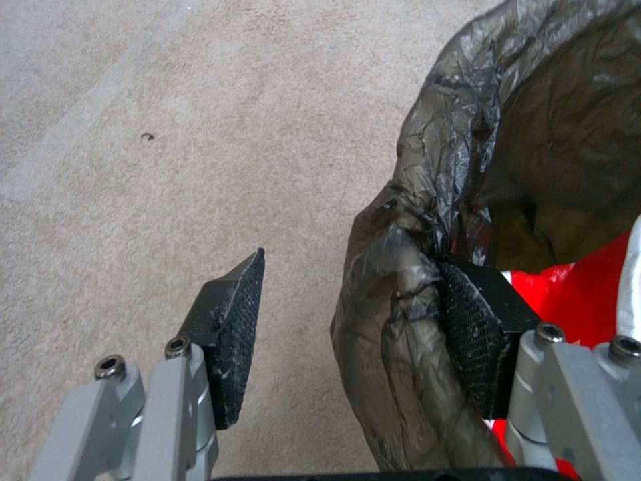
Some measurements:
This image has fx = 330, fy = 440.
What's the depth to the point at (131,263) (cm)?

The depth is 34.2 centimeters.

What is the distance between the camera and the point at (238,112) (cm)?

The camera is 43.9 centimeters from the point at (238,112).

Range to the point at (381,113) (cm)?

Roughly 45.8 centimeters from the viewpoint.

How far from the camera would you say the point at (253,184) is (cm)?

Approximately 39.3 centimeters.

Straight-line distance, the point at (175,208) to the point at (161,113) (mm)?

Looks like 125 millimeters.

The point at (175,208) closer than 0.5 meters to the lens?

Yep.

